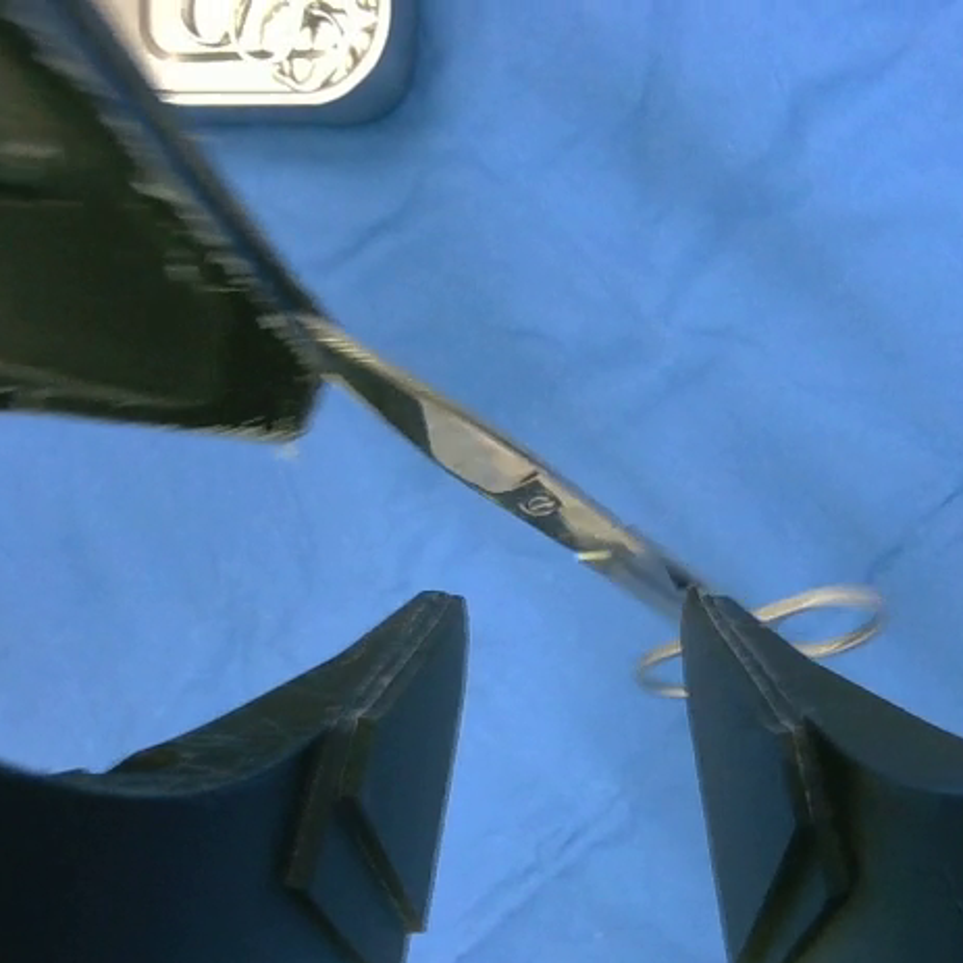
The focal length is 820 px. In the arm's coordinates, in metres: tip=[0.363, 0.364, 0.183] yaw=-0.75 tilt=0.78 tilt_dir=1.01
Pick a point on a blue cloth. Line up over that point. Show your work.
Blue cloth: pixel (853, 290)
Going straight down, the gripper lands at: (645, 500)
Offset right in the picture ≈ 0.074 m
Offset up in the picture ≈ 0.077 m
Picture right, in the arm's axes = (cos(yaw), sin(yaw)) = (cos(-0.75), sin(-0.75)) = (0.732, -0.682)
Picture up, in the arm's axes = (-sin(yaw), cos(yaw)) = (0.682, 0.732)
Move = offset right * picture right + offset up * picture up = 0.074 * (0.732, -0.682) + 0.077 * (0.682, 0.732) = (0.107, 0.006) m
Target = tip + move = (0.363, 0.364) + (0.107, 0.006) = (0.470, 0.370) m
Length of the move = sqrt(0.107^2 + 0.006^2) = 0.107 m
Lined up to begin with (within 0.02 m)? 0.107 >= 0.02, so no
